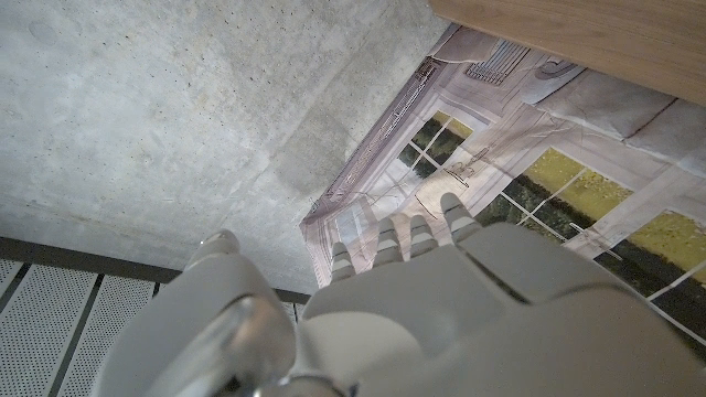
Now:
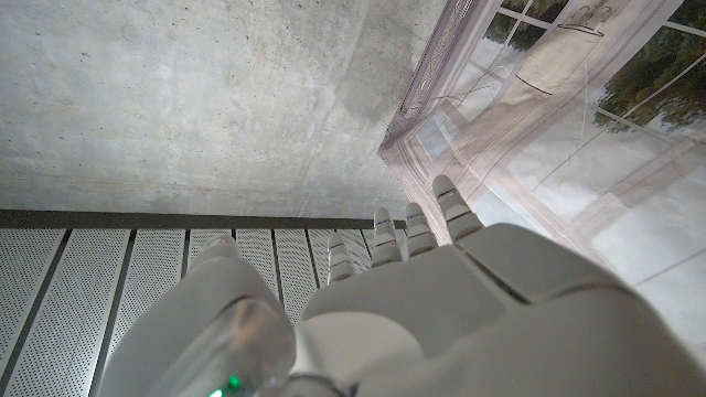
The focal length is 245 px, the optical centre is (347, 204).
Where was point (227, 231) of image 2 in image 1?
[92, 275]
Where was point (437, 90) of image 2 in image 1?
[359, 186]
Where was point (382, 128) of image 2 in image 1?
[309, 203]
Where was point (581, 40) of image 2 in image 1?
[456, 185]
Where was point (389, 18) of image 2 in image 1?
[330, 116]
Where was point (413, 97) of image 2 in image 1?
[339, 185]
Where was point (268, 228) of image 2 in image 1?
[153, 281]
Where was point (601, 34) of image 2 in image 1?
[467, 186]
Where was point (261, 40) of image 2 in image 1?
[204, 92]
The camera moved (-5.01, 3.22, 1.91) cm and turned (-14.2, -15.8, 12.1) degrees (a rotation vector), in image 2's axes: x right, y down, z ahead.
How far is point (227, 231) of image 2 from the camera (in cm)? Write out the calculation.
In image 1: (92, 275)
Lens distortion: small
Corrected for the turn = (92, 275) rotated by (14.2, 15.8, -12.1) degrees = (221, 239)
Shift in y = 239 - 231 = 8 px, too small to triangulate
Depth ≈ 121.8 cm
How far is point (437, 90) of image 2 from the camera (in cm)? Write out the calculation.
In image 1: (359, 186)
Lens distortion: small, but non-square pixels can throw off triangulation
Depth ≈ 83.2 cm
